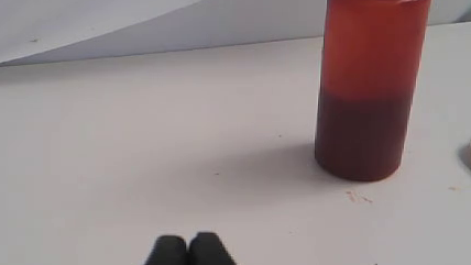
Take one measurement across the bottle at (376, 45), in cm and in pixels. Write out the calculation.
True size ≈ 7.1 cm
Opposite edges: (323, 37), (420, 53)
Size in the image = √((420 − 323)² + (53 − 37)²) = 98 px
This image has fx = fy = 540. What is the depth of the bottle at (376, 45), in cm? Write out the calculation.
Distance = focal length × true size / size in the image = 540 × 7.1 / 98 = 39.1 cm
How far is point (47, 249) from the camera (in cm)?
41.0
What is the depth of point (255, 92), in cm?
60.1
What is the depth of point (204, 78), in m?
0.639
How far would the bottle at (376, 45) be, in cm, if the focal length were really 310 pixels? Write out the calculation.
Distance = focal length × true size / size in the image = 310 × 7.1 / 98 = 22.5 cm
